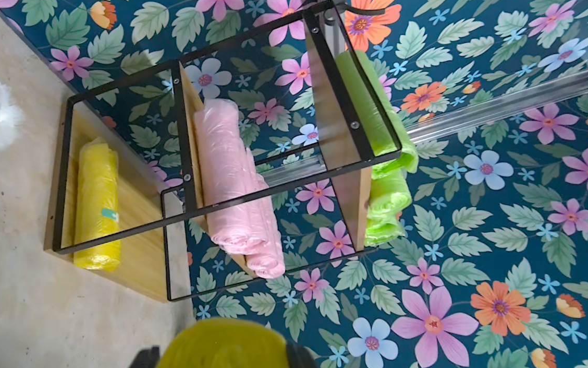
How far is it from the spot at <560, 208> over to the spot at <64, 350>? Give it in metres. about 0.899 metres
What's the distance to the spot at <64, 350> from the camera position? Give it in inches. about 13.2 inches
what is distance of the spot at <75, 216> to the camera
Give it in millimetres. about 388 millimetres
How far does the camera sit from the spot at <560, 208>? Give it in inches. about 31.9 inches
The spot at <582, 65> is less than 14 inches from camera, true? no
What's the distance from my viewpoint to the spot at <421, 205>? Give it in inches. about 33.7 inches
